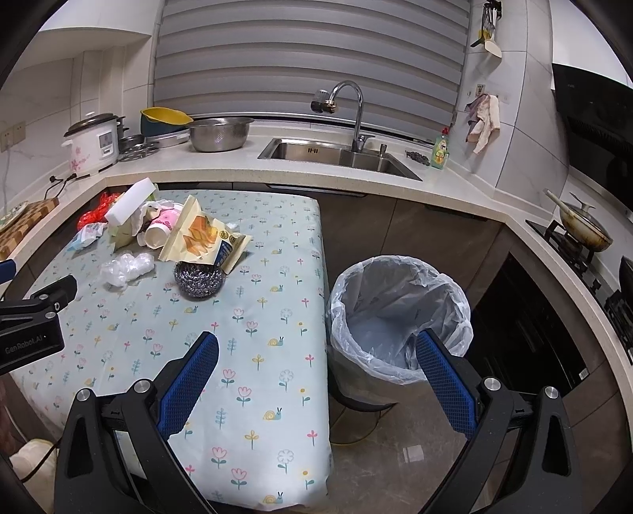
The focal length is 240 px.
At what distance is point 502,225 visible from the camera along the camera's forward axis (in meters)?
0.79

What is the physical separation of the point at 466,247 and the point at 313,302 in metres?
0.79

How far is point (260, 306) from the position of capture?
1.136 ft

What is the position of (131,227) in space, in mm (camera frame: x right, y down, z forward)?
(-370, -76, 380)

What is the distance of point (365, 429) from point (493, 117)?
144.1cm

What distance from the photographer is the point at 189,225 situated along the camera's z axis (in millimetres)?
329

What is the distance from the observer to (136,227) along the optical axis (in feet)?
1.21

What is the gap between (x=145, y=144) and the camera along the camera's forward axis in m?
0.80

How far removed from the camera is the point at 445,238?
828mm

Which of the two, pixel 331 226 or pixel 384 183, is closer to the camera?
pixel 384 183

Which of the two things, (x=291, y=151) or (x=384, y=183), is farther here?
(x=291, y=151)

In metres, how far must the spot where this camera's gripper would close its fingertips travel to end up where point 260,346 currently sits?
0.19

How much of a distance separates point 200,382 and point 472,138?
1.27 meters

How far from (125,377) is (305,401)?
232mm

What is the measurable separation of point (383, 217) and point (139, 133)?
1.34 meters

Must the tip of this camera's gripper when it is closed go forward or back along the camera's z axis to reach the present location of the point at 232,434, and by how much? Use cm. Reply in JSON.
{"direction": "forward", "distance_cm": 7.0}

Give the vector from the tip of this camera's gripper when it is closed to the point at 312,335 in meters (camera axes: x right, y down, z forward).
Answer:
(-0.009, 0.057, 0.188)

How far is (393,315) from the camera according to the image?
21.77 inches

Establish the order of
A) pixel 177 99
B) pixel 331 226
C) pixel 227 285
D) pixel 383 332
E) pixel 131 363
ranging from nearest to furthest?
pixel 131 363, pixel 227 285, pixel 383 332, pixel 331 226, pixel 177 99

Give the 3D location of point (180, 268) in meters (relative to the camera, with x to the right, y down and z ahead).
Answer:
(-0.207, 0.004, 0.331)

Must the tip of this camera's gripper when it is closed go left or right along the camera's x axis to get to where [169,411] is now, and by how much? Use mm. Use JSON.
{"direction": "left", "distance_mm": 50}

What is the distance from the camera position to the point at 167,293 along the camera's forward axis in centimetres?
33.6

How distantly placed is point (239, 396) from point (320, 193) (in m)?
0.60

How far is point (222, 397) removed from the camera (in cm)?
23.1

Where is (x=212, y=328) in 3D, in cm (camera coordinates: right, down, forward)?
(-14.3, 8.5, 30.4)

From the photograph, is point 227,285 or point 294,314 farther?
point 227,285

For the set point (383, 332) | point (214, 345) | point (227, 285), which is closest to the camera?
point (214, 345)
